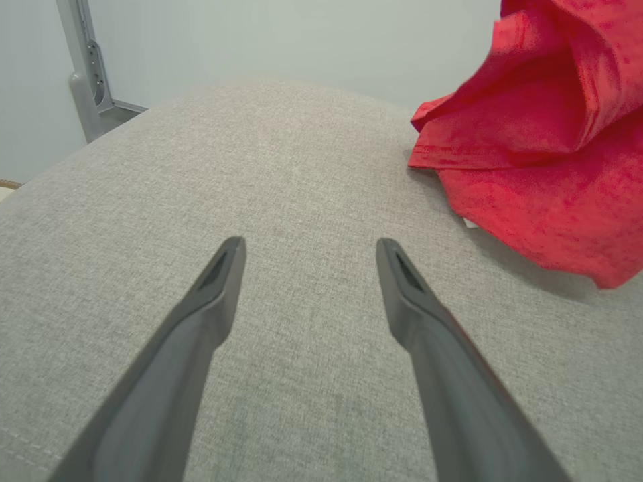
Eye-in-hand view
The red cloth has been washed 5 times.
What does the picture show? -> It shows an open gripper above a grey fabric surface with a bunched-up red cloth off to the right.
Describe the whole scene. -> Two dark gripper fingers reach in from the bottom of the view over a grey fabric-covered surface. A crumpled piece of red cloth is at the upper right. Behind the surface is a plain pale wall or panel, with a grey metal fitting at the upper left.
Could you tell me how far apart the spot at pixel 627,381 and the garment at 582,146 really are? (Unit: centimeters) -> 13.8 centimeters
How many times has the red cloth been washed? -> 5 times
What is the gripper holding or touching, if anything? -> Nothing; it is empty.
